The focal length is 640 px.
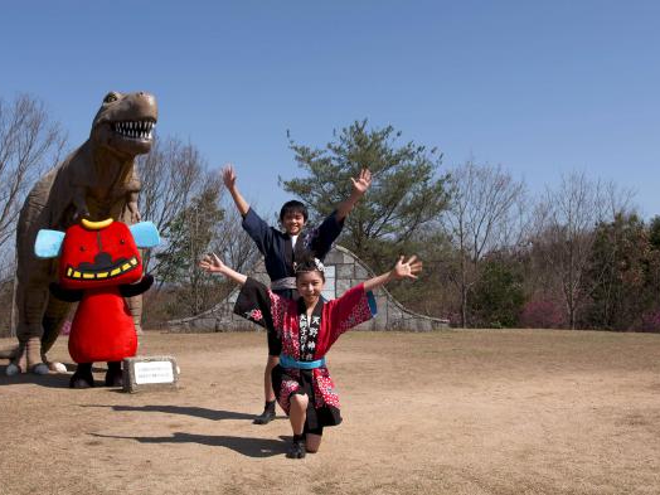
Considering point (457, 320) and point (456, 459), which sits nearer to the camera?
point (456, 459)

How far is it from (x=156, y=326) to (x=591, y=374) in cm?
1495

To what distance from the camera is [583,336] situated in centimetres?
1347

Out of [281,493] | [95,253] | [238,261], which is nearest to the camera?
[281,493]

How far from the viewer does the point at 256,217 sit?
4512mm

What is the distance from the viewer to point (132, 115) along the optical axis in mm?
5381

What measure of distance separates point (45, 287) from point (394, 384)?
3.66 meters

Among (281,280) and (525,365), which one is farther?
(525,365)

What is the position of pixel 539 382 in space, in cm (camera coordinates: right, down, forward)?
(212, 136, 659)

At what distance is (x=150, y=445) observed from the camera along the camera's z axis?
12.3 ft

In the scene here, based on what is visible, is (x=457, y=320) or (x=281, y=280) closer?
(x=281, y=280)

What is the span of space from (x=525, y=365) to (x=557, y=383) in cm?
155

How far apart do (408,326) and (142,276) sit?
926cm

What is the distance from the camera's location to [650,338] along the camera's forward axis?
1326cm

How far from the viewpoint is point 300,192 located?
20058 mm

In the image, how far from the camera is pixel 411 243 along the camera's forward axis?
19656 mm

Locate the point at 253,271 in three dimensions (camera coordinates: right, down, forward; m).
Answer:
(-1.73, 0.54, 14.54)

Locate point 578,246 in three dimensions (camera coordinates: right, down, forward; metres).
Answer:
(7.89, -0.04, 20.71)

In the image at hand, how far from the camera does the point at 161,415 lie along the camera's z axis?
465 centimetres

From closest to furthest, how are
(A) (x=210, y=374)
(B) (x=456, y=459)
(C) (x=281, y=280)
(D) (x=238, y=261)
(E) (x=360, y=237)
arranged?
(B) (x=456, y=459) < (C) (x=281, y=280) < (A) (x=210, y=374) < (E) (x=360, y=237) < (D) (x=238, y=261)

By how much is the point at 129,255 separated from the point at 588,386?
455cm

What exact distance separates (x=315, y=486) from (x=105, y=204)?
13.0 ft

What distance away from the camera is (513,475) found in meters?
3.26
